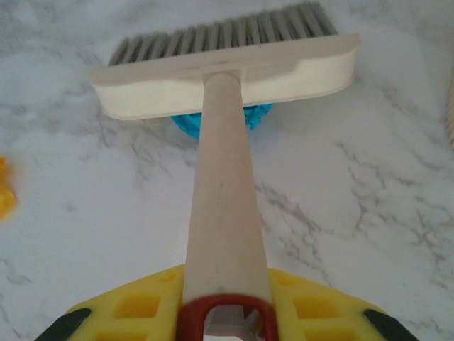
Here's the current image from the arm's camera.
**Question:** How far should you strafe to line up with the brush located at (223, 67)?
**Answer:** 3 mm to the left

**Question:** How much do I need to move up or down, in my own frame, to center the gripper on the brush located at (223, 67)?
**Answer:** 61 mm up

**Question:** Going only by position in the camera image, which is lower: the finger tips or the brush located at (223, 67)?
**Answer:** the finger tips

